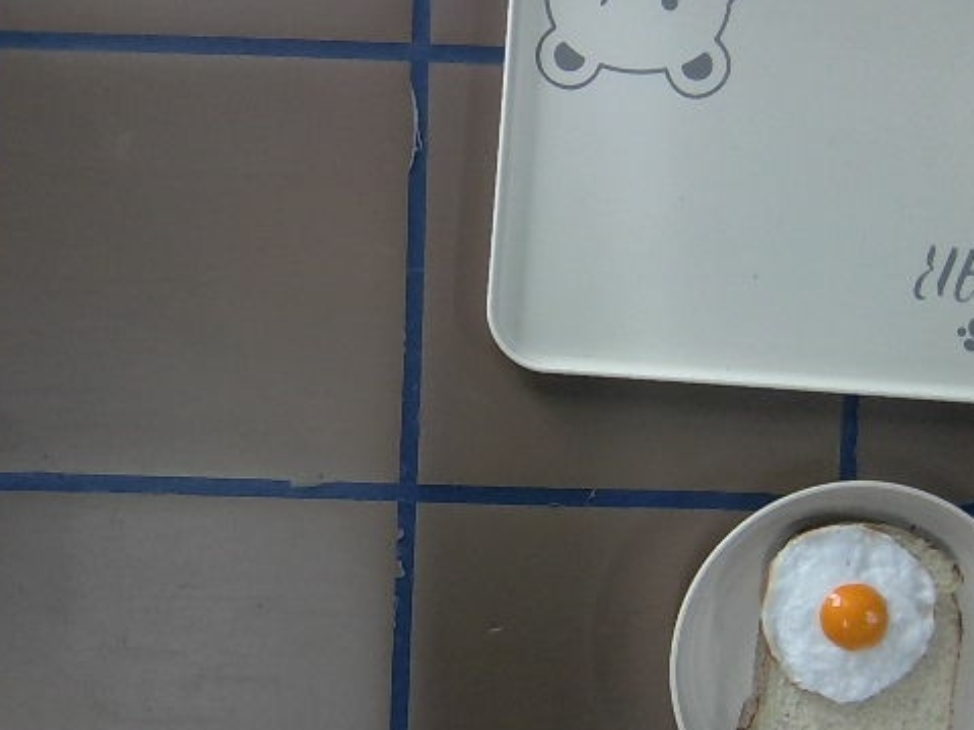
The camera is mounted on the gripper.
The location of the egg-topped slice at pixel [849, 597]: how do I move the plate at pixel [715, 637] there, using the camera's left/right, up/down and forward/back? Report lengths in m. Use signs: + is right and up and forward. (0.06, 0.03, -0.02)
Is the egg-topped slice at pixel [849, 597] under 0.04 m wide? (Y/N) N
